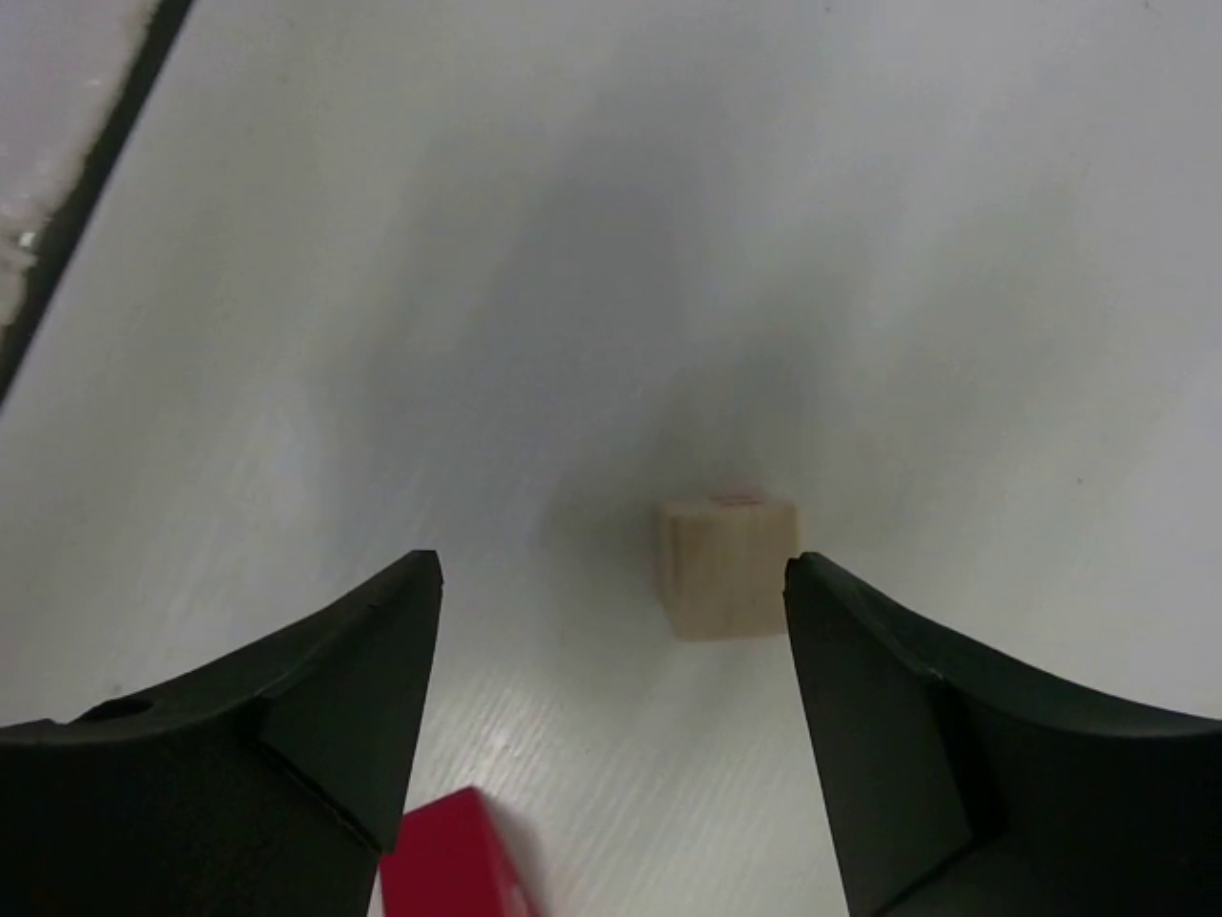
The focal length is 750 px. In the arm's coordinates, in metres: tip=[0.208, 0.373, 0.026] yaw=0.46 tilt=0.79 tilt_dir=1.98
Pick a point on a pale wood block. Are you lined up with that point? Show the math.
Pale wood block: at (722, 549)
Spot straight below the gripper: (603, 540)
Offset right in the picture ≈ 0.025 m
Offset up in the picture ≈ 0.002 m
Picture right, in the arm's axes = (cos(yaw), sin(yaw)) = (cos(0.46), sin(0.46)) = (0.896, 0.444)
Picture up, in the arm's axes = (-sin(yaw), cos(yaw)) = (-0.444, 0.896)
Move = offset right × picture right + offset up × picture up = 0.025 × (0.896, 0.444) + 0.002 × (-0.444, 0.896) = (0.022, 0.013) m
New position = tip + move = (0.208, 0.373) + (0.022, 0.013) = (0.230, 0.386) m
Length of the move = √(0.022² + 0.013²) = 0.026 m
Lined up (within 0.02 m)? 0.026 ≥ 0.02, so no
